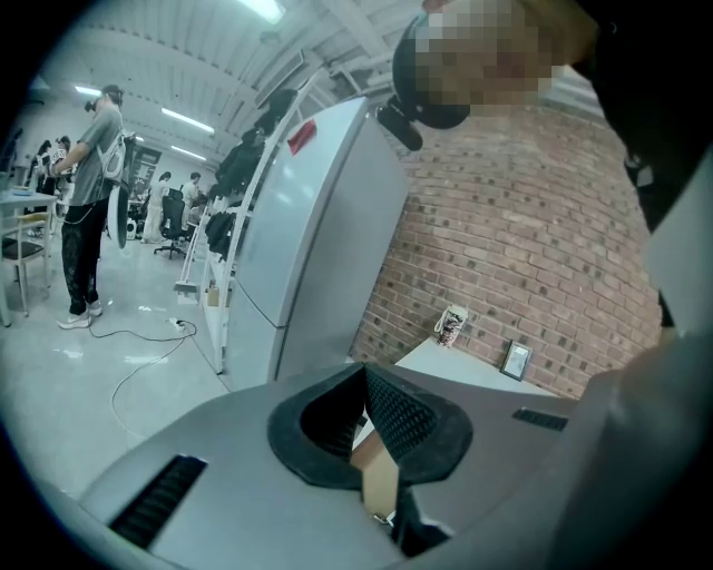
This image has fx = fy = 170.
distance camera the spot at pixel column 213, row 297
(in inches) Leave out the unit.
45.6
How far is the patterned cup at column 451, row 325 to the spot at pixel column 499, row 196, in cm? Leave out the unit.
67.8
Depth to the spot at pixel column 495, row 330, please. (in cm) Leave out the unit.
61.8
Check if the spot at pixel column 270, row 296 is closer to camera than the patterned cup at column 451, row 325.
yes
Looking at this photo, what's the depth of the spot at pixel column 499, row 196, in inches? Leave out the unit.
25.0
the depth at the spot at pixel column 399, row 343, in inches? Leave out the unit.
34.1
